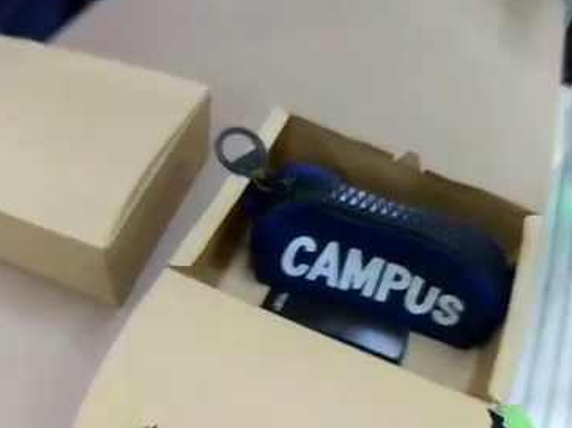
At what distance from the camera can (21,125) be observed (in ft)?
1.400

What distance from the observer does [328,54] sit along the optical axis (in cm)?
67.1

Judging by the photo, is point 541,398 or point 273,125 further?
point 541,398

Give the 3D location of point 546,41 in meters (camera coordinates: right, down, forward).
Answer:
(0.386, -0.269, 0.776)

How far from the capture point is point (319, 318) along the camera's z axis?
0.460 metres

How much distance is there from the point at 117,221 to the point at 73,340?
0.362 ft

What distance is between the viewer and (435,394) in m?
0.337

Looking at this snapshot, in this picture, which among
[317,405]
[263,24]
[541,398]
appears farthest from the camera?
[263,24]

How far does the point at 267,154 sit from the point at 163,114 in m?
0.090

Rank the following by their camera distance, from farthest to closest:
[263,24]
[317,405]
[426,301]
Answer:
[263,24], [426,301], [317,405]

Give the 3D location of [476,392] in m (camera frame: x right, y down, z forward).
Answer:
(0.140, 0.128, 0.386)

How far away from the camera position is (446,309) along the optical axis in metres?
0.433

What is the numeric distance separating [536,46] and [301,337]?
0.635 metres

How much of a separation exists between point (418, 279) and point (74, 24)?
1.727ft

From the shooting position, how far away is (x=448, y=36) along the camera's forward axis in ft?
2.403

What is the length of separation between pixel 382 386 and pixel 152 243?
0.230 meters

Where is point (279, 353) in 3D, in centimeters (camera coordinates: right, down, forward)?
(-0.4, 8.5, 34.4)

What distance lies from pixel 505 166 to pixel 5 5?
2.046 feet

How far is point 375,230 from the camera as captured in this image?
0.423 metres

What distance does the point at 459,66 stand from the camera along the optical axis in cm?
69.5

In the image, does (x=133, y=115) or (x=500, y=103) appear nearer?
(x=133, y=115)

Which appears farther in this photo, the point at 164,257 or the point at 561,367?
the point at 561,367

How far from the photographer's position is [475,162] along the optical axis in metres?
0.590
